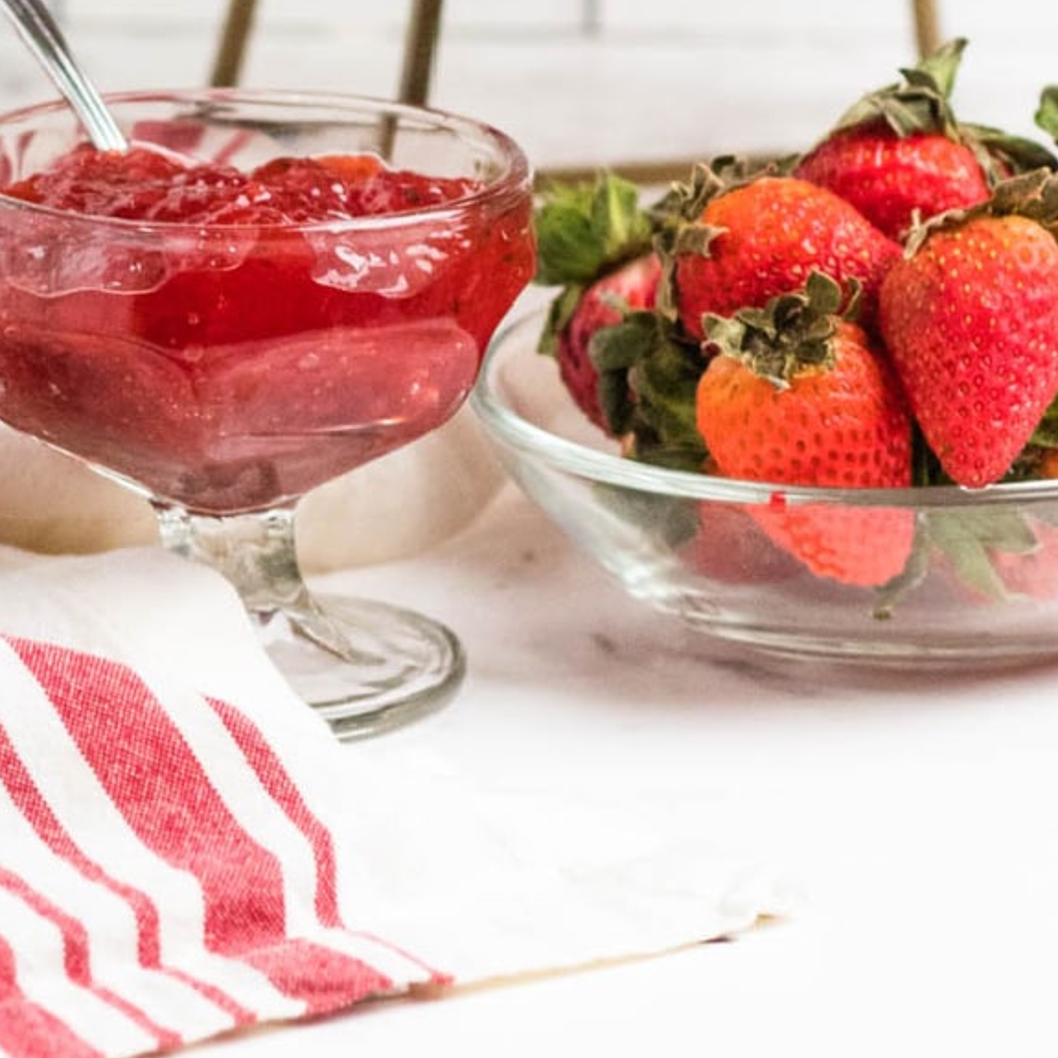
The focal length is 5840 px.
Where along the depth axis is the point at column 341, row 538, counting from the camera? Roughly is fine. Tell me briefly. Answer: The point at column 341, row 538 is at a depth of 36in.
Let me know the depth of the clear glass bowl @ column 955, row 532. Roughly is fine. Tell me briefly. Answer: The camera sees the clear glass bowl @ column 955, row 532 at a depth of 33in.
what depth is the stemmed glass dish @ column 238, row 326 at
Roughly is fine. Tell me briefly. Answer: The distance from the camera to the stemmed glass dish @ column 238, row 326 is 32in.
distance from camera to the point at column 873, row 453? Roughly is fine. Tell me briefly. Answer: The point at column 873, row 453 sits 33in from the camera.
